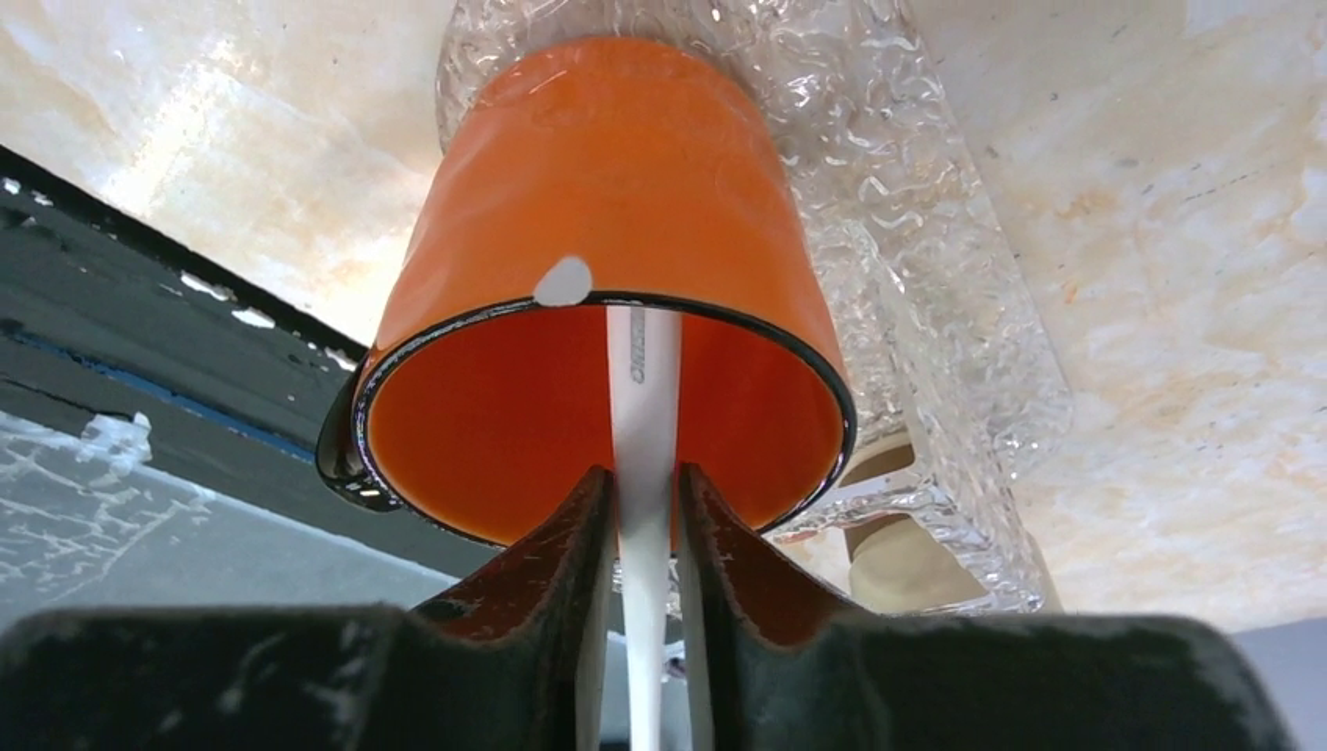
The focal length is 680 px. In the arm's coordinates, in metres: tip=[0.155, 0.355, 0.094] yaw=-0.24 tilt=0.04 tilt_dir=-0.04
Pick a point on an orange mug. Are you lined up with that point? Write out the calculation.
Orange mug: pixel (611, 172)
Spot straight below the gripper: (646, 473)
Gap right in the picture: about -0.005 m
Gap up in the picture: about 0.067 m
Picture right, in the arm's axes = (cos(yaw), sin(yaw)) = (cos(-0.24), sin(-0.24)) = (0.971, -0.238)
Picture up, in the arm's axes = (-sin(yaw), cos(yaw)) = (0.238, 0.971)
Move = gap right * picture right + gap up * picture up = -0.005 * (0.971, -0.238) + 0.067 * (0.238, 0.971) = (0.011, 0.066) m
Goal = tip + move = (0.155, 0.355) + (0.011, 0.066) = (0.166, 0.421) m
Length of the move = sqrt(0.011^2 + 0.066^2) = 0.067 m
Lined up (within 0.02 m)? 0.067 >= 0.02, so no
